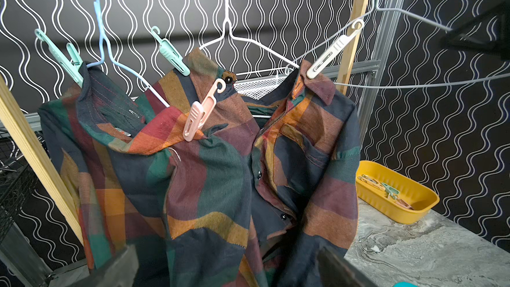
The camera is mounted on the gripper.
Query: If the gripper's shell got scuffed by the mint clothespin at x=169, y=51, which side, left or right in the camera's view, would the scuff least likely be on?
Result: right
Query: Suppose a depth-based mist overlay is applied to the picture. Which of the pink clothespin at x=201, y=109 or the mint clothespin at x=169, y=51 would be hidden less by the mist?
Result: the pink clothespin
